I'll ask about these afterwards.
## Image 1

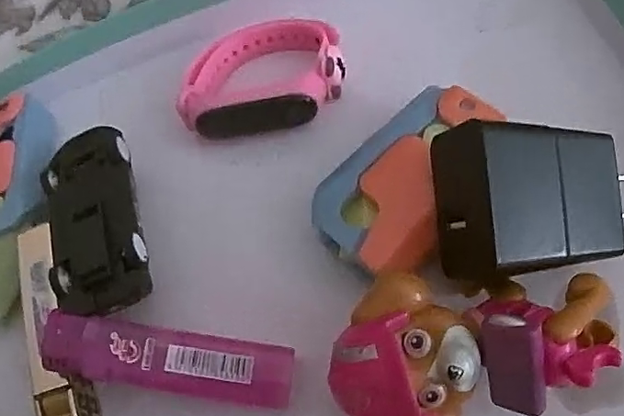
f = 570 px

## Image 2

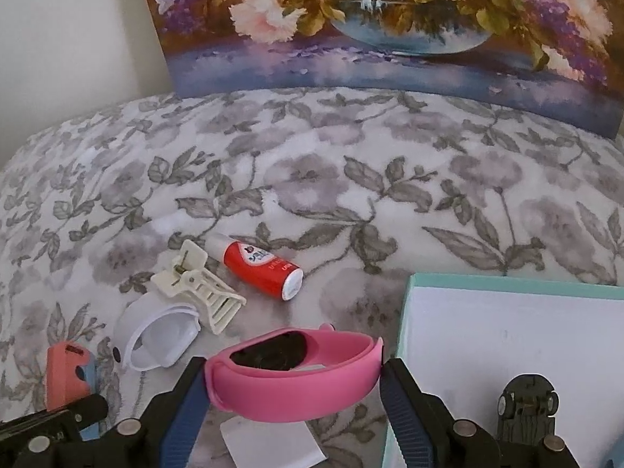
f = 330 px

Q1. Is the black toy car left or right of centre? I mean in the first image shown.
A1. left

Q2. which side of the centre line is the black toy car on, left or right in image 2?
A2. right

